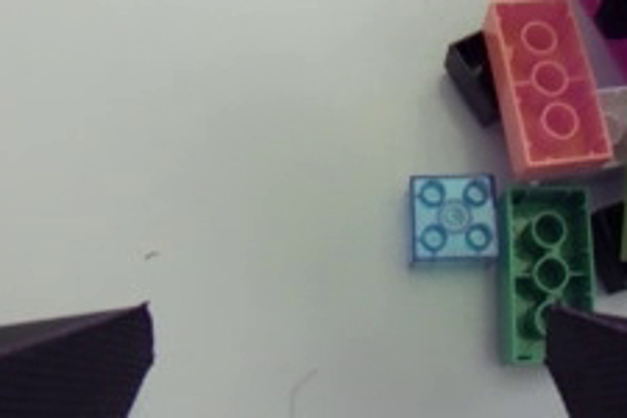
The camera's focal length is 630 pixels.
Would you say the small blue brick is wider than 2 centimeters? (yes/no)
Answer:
Yes
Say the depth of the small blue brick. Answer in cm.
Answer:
22.5
